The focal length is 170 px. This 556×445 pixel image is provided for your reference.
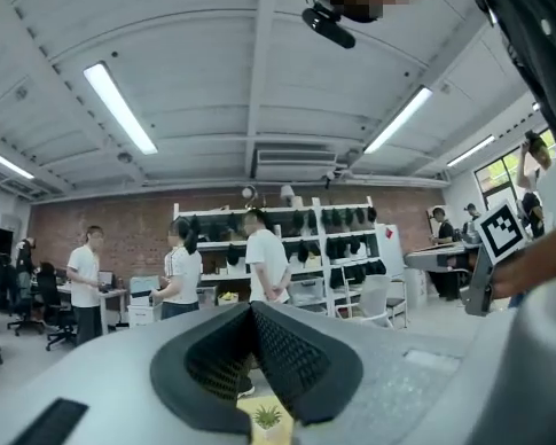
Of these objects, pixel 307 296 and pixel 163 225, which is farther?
pixel 163 225

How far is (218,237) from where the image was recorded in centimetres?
221.5

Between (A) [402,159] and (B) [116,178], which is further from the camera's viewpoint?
(A) [402,159]

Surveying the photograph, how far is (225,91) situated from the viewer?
150.4 cm

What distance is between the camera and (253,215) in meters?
1.643

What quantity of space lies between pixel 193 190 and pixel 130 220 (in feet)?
4.312

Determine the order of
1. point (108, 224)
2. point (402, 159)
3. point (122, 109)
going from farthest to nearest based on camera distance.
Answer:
point (402, 159) > point (108, 224) > point (122, 109)

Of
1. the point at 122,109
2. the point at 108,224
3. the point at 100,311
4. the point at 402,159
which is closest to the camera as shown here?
the point at 122,109

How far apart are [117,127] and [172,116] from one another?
2.699 ft

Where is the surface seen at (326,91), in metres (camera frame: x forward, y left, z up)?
(1.693, -0.596, 1.486)

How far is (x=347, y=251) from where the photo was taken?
2521 millimetres

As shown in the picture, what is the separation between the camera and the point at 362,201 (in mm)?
3575

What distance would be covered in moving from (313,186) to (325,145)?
2.917ft

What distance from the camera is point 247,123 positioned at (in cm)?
204.1

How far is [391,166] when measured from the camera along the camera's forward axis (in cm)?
372.5

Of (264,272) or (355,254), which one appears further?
(355,254)

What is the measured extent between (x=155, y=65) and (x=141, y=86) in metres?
0.303

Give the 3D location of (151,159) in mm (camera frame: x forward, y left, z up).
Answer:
(2304, 2058, 1039)

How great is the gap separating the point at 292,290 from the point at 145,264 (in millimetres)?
2426

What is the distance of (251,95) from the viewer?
1.471m

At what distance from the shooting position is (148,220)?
2545mm

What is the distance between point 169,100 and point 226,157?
1329 millimetres

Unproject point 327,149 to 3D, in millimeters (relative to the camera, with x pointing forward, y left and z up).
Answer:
(2808, -860, 1224)
